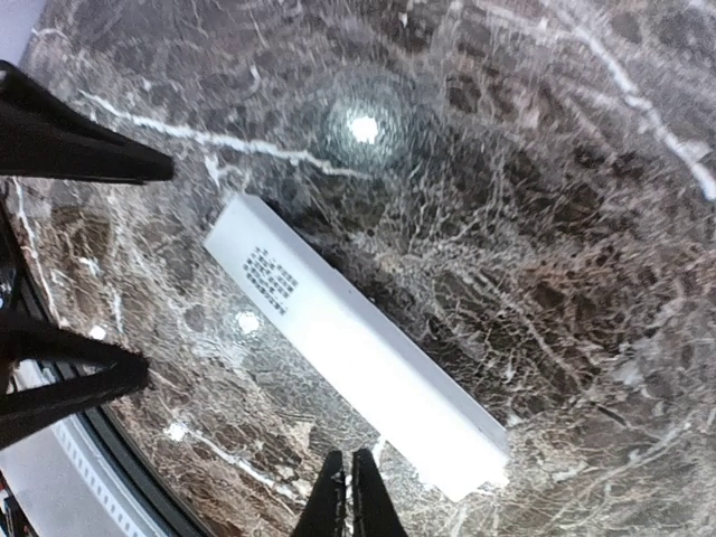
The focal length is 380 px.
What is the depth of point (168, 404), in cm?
21.4
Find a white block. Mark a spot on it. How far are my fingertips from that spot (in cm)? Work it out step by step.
Where the fingertips would meet: at (348, 463), depth: about 9.4 cm
White block: at (453, 442), depth: about 12.4 cm
Ahead = object depth - fingertip depth = 12.4 - 9.4 = 3.0 cm
Right of the fingertips: about 3.7 cm
Down from the fingertips: about 1.0 cm
Total distance = sqrt(ahead^2 + right^2 + down^2) = sqrt(3.0^2 + 3.7^2 + 1.0^2) = 4.9 cm
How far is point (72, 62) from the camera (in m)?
0.26
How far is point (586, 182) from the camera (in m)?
0.13
